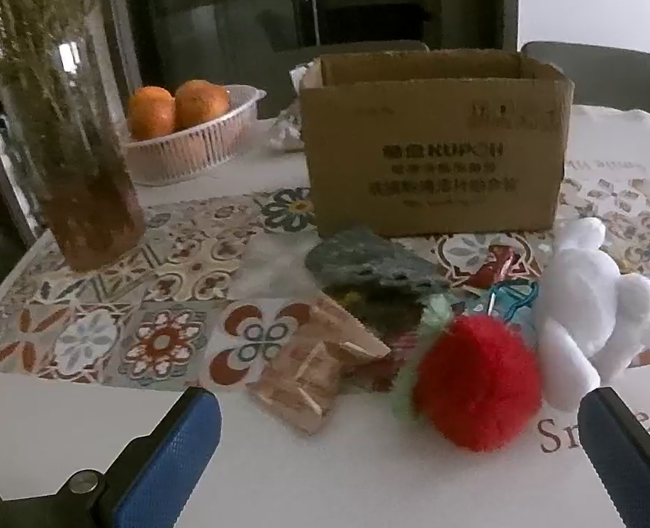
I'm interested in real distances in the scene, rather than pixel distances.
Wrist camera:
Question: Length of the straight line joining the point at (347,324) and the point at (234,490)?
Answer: ~0.134 m.

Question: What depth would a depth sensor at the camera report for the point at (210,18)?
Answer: ~1.499 m.

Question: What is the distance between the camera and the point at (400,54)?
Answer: ~0.437 m.

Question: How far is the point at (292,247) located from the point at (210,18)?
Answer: ~1.499 m.

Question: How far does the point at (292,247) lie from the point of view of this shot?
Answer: ~0.430 m.

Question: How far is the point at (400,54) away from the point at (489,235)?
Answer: ~0.222 m.

